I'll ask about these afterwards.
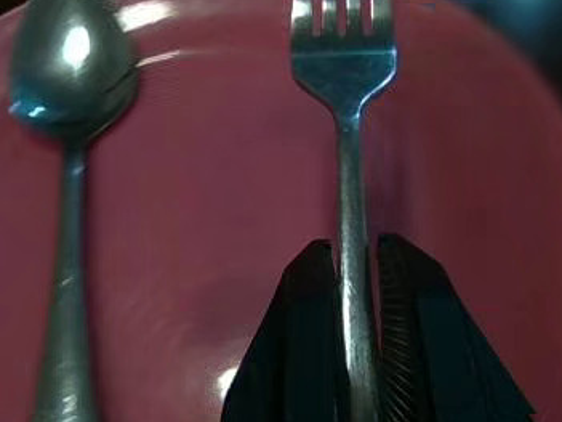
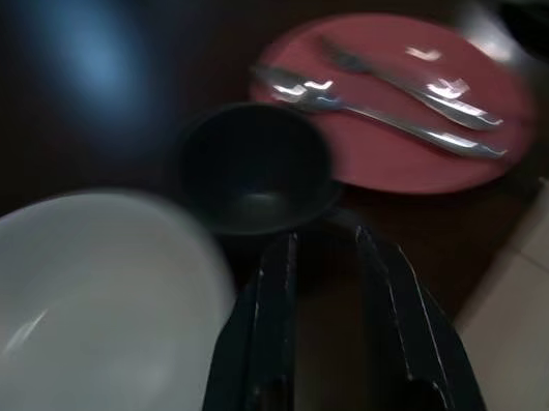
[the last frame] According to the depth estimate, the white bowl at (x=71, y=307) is 0.235 metres from the camera.
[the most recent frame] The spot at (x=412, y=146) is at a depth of 0.304 metres.
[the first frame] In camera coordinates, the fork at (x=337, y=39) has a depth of 0.135 metres.
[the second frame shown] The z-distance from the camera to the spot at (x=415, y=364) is 0.065 metres.
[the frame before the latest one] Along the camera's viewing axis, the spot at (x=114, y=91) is 0.194 metres out.
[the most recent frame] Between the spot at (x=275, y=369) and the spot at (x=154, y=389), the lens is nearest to the spot at (x=275, y=369).
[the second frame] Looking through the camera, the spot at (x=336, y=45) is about 0.368 metres away.
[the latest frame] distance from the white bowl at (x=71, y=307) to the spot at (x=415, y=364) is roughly 0.217 metres
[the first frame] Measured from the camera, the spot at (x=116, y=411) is 0.148 metres away.
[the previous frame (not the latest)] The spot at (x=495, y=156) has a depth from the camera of 0.162 metres.
